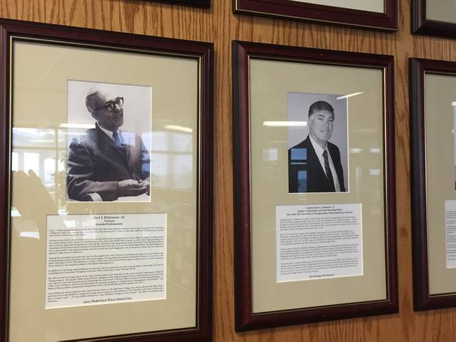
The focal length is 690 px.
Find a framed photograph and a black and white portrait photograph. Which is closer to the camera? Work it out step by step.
Framed photograph: pixel (313, 185), depth: about 121.5 cm
Black and white portrait photograph: pixel (109, 142), depth: about 110.5 cm
Depths: 110.5 < 121.5
Closer: black and white portrait photograph
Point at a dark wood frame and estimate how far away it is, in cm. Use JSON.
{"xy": [244, 187], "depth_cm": 117.2}
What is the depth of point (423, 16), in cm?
129.6
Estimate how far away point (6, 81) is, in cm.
105.6
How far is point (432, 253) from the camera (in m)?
1.301
